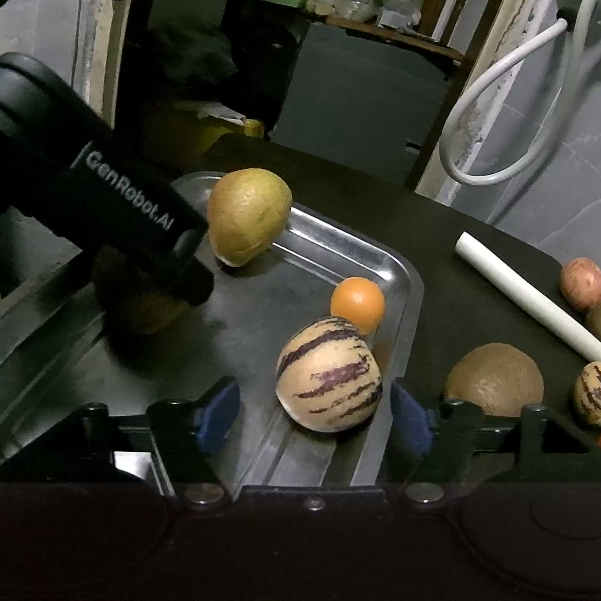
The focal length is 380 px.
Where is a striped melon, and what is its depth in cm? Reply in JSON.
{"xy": [328, 375], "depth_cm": 15.0}
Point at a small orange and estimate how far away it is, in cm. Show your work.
Position in the image: (358, 304)
Edges: (335, 287), (382, 318)
Size in pixels = sqrt((382 - 335)^2 + (318 - 287)^2) = 56 px
Actual size ≈ 3.3 cm
Distance = focal length * actual size / size in pixels = 380 * 3.3 / 56 = 22.4 cm
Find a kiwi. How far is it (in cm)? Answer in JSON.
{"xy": [494, 379], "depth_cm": 18.5}
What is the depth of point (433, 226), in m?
0.375
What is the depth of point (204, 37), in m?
1.183
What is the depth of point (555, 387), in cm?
25.7
